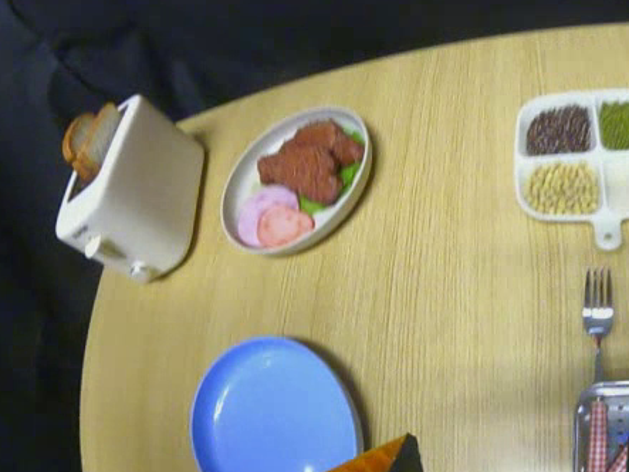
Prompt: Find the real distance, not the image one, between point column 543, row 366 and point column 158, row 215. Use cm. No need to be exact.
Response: Taking depth into account, point column 543, row 366 and point column 158, row 215 are 49 centimetres apart.

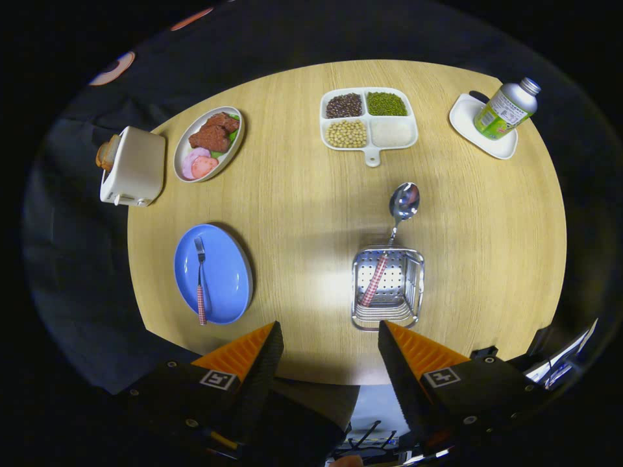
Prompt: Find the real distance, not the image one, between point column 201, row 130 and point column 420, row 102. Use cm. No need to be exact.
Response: Taking depth into account, point column 201, row 130 and point column 420, row 102 are 45 centimetres apart.

